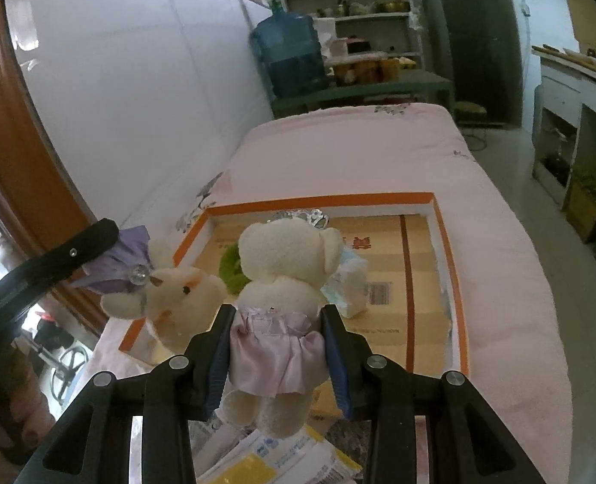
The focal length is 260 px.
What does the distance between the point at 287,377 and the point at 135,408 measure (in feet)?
0.18

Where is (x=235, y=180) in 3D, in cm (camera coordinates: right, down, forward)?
(-11.9, -11.9, 48.9)

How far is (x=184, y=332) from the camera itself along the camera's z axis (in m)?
0.14

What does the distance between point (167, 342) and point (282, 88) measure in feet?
3.88

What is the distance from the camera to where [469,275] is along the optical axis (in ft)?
0.72

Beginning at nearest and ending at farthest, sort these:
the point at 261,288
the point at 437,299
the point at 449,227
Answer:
the point at 261,288 → the point at 437,299 → the point at 449,227

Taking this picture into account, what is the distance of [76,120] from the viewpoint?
239mm

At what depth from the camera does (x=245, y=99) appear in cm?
79.8

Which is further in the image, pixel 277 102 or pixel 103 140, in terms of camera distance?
pixel 277 102

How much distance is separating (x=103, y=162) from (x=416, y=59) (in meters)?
2.22

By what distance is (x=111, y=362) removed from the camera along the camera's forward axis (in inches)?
9.05

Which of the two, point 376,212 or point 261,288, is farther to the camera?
point 376,212

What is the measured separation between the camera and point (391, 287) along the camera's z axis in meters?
0.23

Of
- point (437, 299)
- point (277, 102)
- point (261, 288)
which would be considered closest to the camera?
point (261, 288)

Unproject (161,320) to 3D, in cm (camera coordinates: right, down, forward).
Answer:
(-8.1, 4.7, 13.9)

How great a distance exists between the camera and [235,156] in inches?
23.39

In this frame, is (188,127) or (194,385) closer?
(194,385)

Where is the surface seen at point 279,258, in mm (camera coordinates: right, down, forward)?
(-8, 8, 122)

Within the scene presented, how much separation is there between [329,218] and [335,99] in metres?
0.94

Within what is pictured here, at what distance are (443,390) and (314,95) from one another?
3.759ft

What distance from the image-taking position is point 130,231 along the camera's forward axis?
0.528 feet

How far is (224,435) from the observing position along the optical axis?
13.6 cm

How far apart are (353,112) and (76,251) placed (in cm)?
63.7
